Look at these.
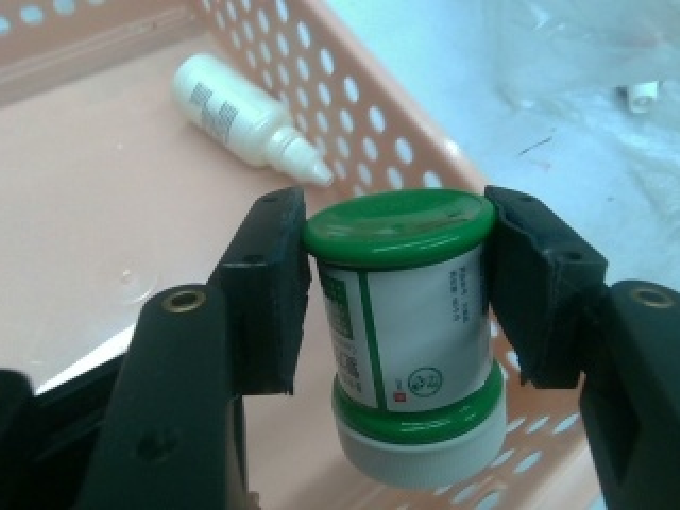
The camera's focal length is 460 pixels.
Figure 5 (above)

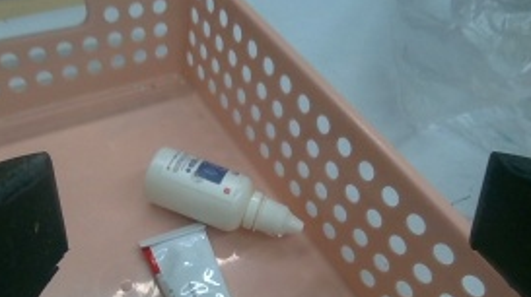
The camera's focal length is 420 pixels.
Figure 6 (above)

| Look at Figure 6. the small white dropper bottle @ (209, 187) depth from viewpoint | 20.6 centimetres |
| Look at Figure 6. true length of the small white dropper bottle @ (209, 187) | 8.3 centimetres |
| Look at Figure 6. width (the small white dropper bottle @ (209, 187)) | 3.0 centimetres |
